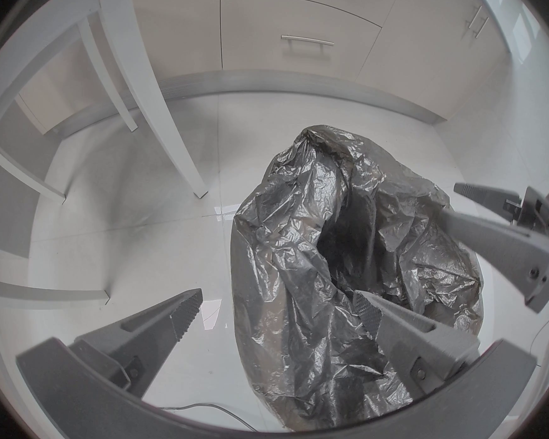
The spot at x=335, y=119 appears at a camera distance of 500 mm.
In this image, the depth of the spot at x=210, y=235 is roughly 315 mm.
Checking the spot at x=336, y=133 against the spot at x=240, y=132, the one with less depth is the spot at x=336, y=133.
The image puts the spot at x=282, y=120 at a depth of 453 mm.
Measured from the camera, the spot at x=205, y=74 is 363 mm away.
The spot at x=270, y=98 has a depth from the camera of 490 mm.
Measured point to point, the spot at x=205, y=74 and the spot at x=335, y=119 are 457 mm apart.
